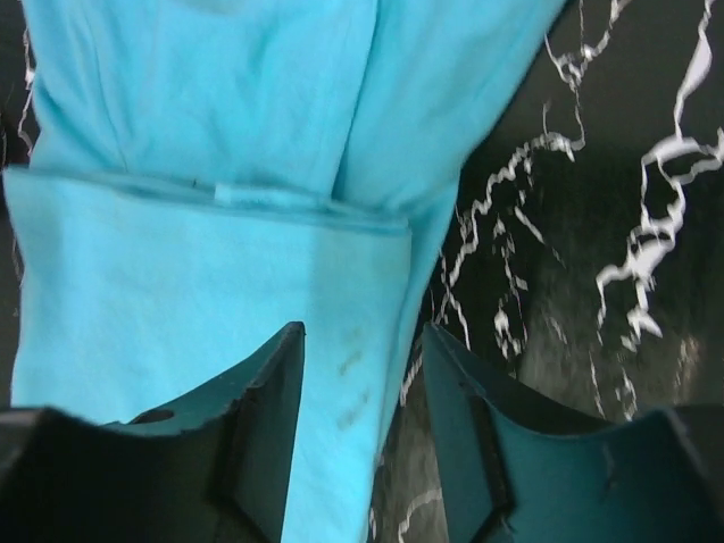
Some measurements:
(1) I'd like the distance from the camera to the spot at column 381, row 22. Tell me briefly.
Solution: Depth: 19.5cm.
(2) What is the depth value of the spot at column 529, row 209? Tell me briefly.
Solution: Roughly 19.2cm from the viewpoint.
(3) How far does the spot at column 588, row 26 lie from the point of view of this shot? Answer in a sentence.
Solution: It's roughly 18.3cm from the lens.
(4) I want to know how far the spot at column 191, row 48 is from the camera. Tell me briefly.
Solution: About 20.9cm.
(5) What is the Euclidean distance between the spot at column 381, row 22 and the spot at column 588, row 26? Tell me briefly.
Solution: About 8.7cm, straight-line.
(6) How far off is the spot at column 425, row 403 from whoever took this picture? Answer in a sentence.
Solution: It's about 20.7cm away.
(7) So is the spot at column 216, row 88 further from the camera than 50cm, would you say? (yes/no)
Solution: no
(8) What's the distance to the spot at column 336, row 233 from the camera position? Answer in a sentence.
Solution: It's roughly 19.5cm from the lens.
